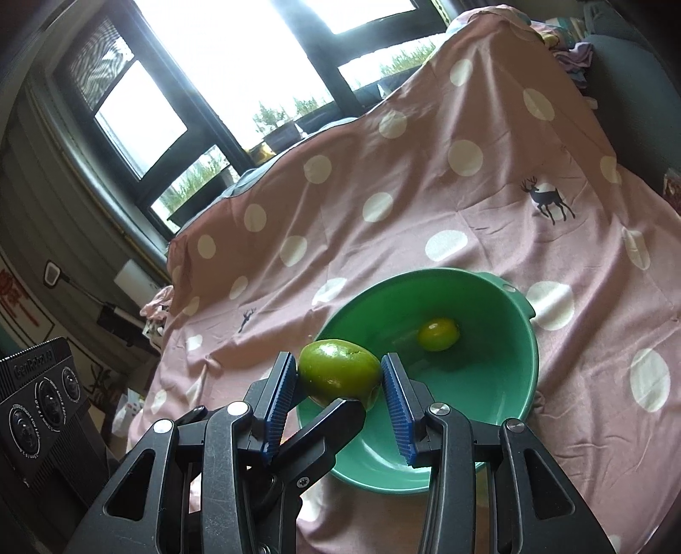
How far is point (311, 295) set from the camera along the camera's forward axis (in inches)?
18.20

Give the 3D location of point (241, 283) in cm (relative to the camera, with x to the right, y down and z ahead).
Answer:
(-25.4, -2.4, 64.5)

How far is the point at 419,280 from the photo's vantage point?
0.259 meters

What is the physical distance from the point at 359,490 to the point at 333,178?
22.11 inches

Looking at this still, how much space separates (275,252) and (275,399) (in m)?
0.538

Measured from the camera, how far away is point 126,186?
3.429 feet

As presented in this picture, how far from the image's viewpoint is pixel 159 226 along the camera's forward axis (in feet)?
4.116

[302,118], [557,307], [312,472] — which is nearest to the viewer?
[312,472]

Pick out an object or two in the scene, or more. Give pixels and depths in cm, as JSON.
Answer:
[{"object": "large green fruit", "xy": [339, 373], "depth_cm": 10.8}, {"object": "small yellow-green citrus", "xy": [439, 335], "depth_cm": 25.3}, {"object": "green bowl", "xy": [511, 409], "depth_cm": 16.3}]

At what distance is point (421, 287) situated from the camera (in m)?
0.263

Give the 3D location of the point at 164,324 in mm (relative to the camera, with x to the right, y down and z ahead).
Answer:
(-562, 103, 706)

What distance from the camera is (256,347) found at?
1.356 ft

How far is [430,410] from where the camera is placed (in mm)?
76

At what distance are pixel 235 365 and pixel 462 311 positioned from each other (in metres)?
0.382

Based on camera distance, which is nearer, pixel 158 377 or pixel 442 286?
pixel 442 286

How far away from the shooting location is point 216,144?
1013 millimetres

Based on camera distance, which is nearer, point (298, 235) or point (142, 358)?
point (298, 235)

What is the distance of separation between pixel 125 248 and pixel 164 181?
0.418 meters
